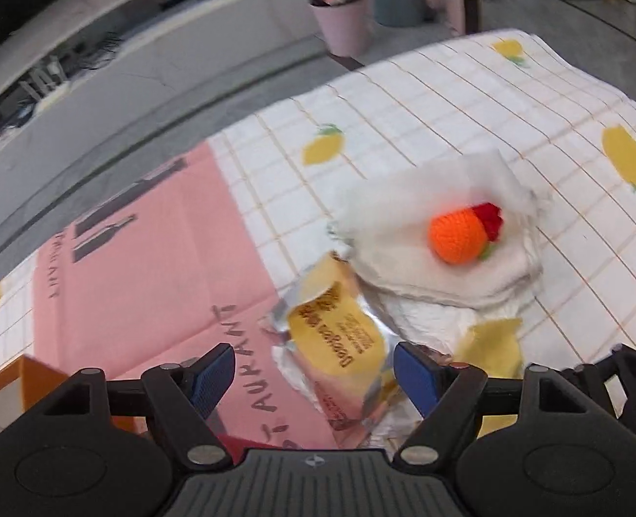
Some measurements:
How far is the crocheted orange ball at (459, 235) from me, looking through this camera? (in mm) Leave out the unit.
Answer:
223
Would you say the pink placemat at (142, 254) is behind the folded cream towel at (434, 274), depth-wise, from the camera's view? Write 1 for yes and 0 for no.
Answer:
1
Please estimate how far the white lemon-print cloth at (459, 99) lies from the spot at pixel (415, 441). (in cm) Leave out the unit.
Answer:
40.2
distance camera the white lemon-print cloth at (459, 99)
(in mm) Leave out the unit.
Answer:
368
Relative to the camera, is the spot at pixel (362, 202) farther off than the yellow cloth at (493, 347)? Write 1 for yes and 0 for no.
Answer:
1
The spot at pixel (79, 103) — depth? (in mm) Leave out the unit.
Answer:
1152
